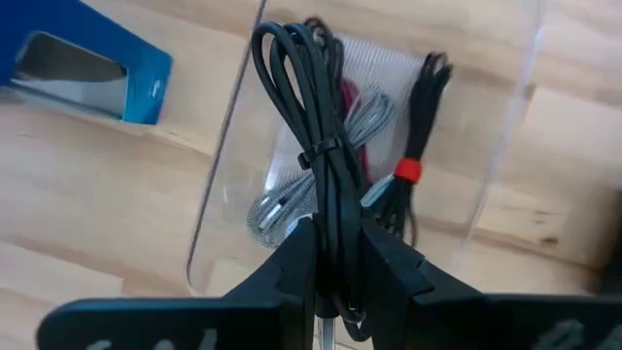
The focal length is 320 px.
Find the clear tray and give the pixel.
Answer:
(210, 228)

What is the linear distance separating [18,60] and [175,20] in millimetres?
156

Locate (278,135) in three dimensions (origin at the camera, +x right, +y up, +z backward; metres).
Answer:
(-0.029, 0.037, -0.287)

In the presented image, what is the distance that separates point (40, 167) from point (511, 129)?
441 mm

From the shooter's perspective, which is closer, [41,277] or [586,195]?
[586,195]

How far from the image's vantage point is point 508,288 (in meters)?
0.286

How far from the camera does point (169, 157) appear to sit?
0.294 m

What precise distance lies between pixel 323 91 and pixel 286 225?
19.4 cm

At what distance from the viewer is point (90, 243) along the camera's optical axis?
0.994 ft

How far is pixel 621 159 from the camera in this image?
0.274m

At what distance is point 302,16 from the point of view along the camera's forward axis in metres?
0.280

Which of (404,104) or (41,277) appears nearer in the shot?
(404,104)

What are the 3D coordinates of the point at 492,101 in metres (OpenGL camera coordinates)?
(0.161, 0.066, -0.277)

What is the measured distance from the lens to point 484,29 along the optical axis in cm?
27.4

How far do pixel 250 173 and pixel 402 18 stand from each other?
19.3 cm

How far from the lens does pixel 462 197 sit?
28.3 cm

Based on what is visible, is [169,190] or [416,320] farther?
[169,190]

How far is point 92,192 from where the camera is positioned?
0.984 ft
